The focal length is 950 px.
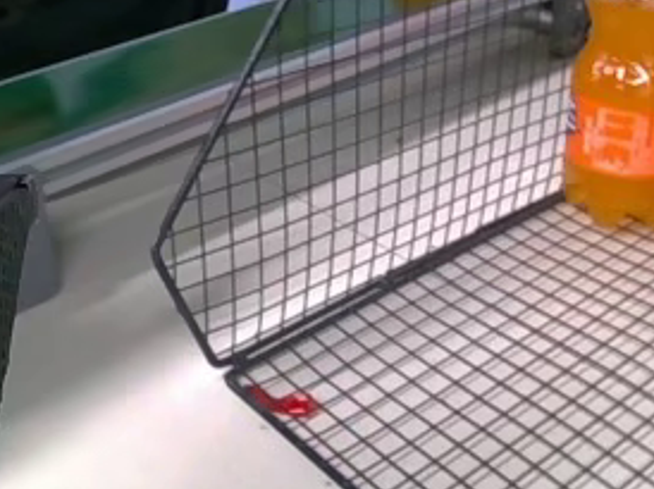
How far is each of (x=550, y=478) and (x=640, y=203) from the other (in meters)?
0.172

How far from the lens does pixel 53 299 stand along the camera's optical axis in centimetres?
44.2

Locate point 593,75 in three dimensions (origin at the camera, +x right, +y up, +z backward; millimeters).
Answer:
(126, 81, -448)

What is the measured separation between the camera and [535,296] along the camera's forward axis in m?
0.436

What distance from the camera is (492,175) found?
531 millimetres

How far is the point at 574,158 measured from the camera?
0.473 metres

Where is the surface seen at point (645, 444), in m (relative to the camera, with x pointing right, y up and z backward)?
(0.116, -0.072, -0.359)

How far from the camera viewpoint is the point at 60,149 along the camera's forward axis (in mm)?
421

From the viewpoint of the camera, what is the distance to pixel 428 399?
378 mm

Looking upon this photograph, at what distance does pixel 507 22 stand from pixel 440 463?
37.7 cm

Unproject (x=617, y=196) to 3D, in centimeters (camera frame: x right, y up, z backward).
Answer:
(14.0, 2.4, -46.5)

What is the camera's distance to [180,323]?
0.424 metres

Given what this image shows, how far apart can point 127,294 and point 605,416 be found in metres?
0.216

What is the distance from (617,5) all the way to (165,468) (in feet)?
0.922

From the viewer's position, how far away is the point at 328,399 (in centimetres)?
38.0

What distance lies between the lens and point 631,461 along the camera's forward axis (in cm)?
35.2

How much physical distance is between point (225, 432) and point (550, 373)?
133 millimetres
